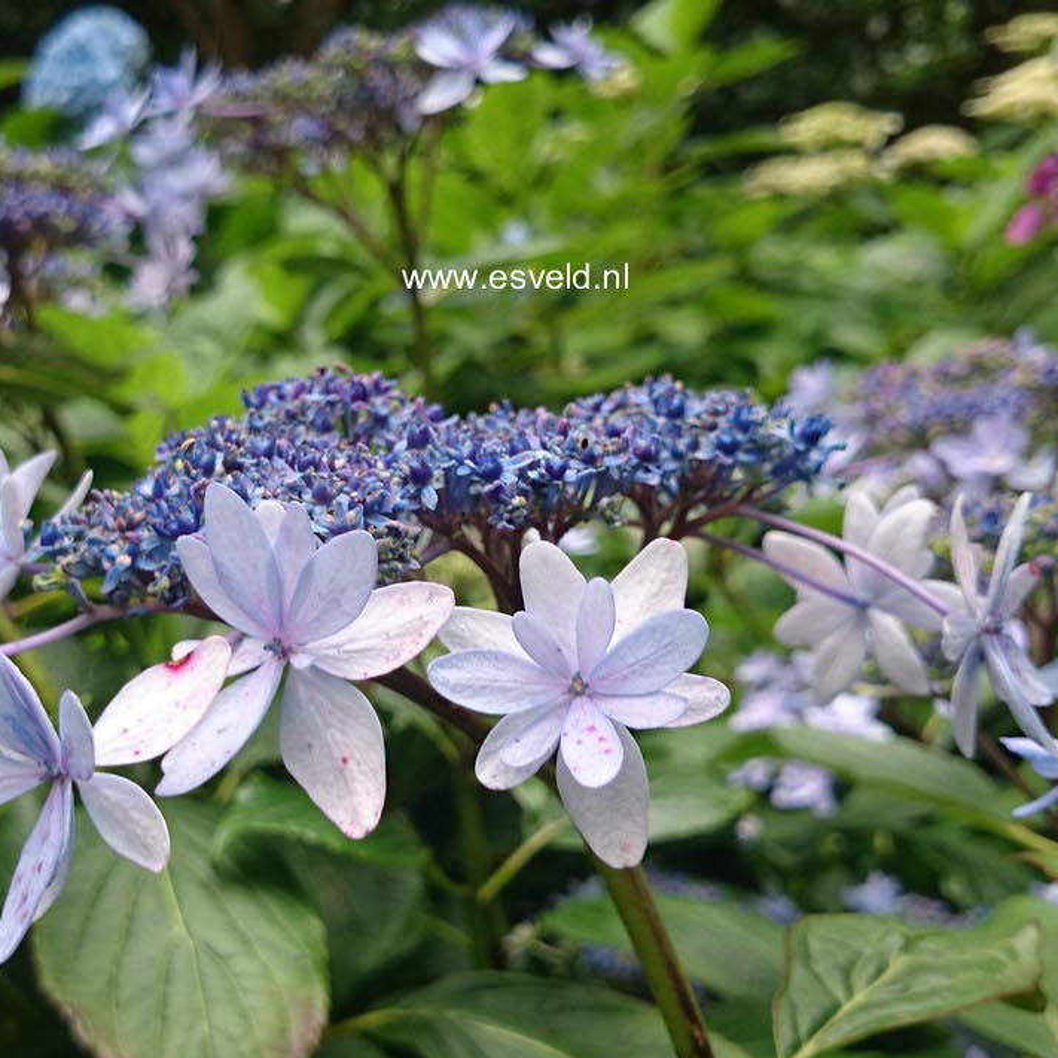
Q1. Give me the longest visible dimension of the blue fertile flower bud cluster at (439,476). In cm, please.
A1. Approximately 9.5 centimetres.

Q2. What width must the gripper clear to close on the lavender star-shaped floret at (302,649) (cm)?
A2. Approximately 3.6 centimetres.

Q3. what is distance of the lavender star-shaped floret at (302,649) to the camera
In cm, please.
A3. Approximately 19.9 centimetres.

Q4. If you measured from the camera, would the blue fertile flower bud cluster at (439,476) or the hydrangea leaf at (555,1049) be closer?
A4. The blue fertile flower bud cluster.

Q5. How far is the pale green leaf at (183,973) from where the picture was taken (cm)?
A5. Approximately 26.0 centimetres.

